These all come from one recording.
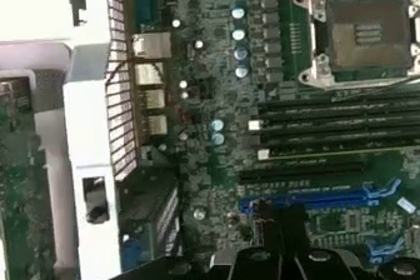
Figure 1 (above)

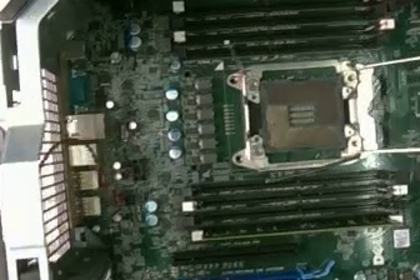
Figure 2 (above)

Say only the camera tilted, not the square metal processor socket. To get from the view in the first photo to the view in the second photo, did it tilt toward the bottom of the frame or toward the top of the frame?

toward the top of the frame

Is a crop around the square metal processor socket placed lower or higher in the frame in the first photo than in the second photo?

higher

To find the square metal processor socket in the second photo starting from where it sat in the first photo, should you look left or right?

left

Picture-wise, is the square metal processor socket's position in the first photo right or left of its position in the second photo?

right

